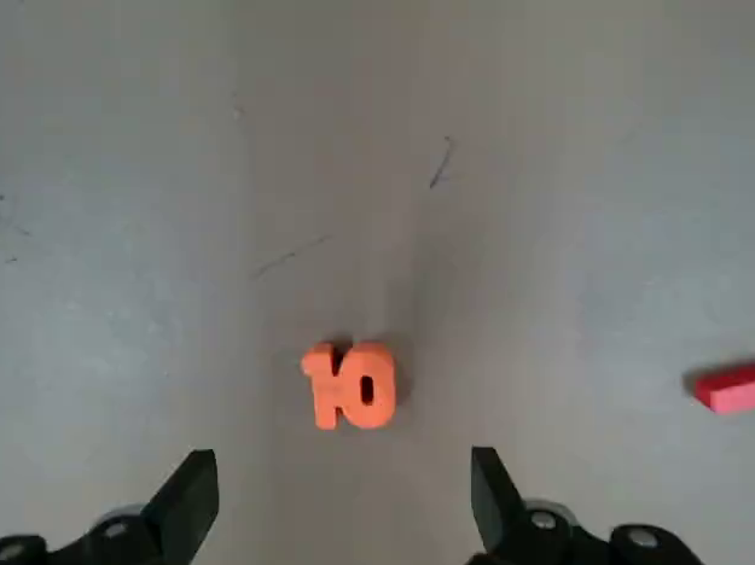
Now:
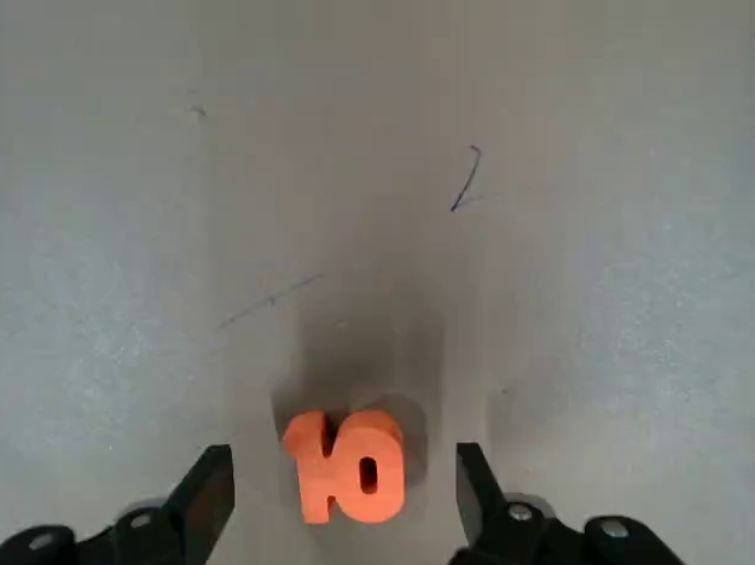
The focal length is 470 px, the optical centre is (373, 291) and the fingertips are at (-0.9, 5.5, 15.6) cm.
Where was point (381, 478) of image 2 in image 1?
[376, 392]
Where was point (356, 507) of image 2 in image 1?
[358, 415]
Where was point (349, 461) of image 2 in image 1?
[352, 379]
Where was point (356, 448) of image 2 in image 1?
[358, 369]
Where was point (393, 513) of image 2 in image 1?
[386, 420]
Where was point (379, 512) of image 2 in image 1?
[376, 419]
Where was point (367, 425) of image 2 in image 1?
[366, 352]
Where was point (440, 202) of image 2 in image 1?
[421, 180]
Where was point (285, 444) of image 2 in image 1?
[303, 365]
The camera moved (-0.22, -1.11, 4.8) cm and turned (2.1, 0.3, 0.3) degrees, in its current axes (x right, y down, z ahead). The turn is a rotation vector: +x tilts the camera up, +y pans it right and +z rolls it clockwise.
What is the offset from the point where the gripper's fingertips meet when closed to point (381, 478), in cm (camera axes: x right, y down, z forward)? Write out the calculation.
Match in image 1: (376, 392)
Lens distortion: small
Corrected for the turn = (376, 392) rotated by (-2.1, -0.3, -0.3) degrees = (374, 410)
Parallax in y = 410 − 478 = -68 px
Pixels from centre = 410 − 291 = 119 px
Depth = (focal length × move down − pixels from centre × move ahead) ÷ parallax = (470 × (-1.11) − 119 × 4.8) ÷ (-68) = (-521.7 − 571.2) ÷ (-68) = -1092.9 ÷ (-68) = 16.1 cm
Right of the camera = (x − centre x) × depth ÷ focal length = (381 − 373) × 16.1 ÷ 470 = 0.3 cm
Down from the camera = (y − centre y) × depth ÷ focal length = (478 − 291) × 16.1 ÷ 470 = 6.4 cm
Offset = (right, down, depth) − fingertips = (0.3, 6.4, 16.1) − (-0.9, 5.5, 15.6) = (1.2, 0.9, 0.5) cm
Would closing now pinch that exact spot? maybe
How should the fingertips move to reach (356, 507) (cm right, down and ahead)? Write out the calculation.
Match in image 1: (358, 415)
Lens distortion: small
Corrected for the turn = (358, 415) rotated by (-2.1, -0.3, -0.3) degrees = (356, 434)
Parallax in y = 434 − 507 = -73 px
Pixels from centre = 434 − 291 = 143 px
Depth = (focal length × move down − pixels from centre × move ahead) ÷ parallax = (470 × (-1.11) − 143 × 4.8) ÷ (-73) = (-521.7 − 686.4) ÷ (-73) = -1208.1 ÷ (-73) = 16.5 cm
Right of the camera = (x − centre x) × depth ÷ focal length = (356 − 373) × 16.5 ÷ 470 = -0.6 cm
Down from the camera = (y − centre y) × depth ÷ focal length = (507 − 291) × 16.5 ÷ 470 = 7.6 cm
Offset = (right, down, depth) − fingertips = (-0.6, 7.6, 16.5) − (-0.9, 5.5, 15.6) = (0.3, 2.1, 0.9) cm
Would closing now pinch that exact spot? no
